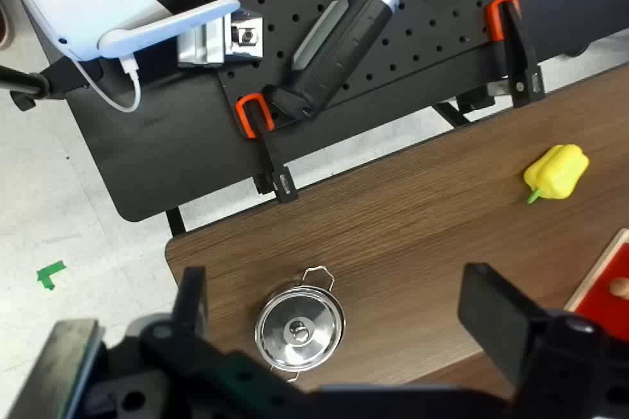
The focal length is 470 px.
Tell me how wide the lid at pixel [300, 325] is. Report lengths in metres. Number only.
0.104
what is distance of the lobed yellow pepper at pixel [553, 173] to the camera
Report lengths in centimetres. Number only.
53.7
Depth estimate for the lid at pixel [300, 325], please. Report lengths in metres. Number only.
0.535
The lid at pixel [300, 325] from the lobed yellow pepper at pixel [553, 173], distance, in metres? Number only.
0.338
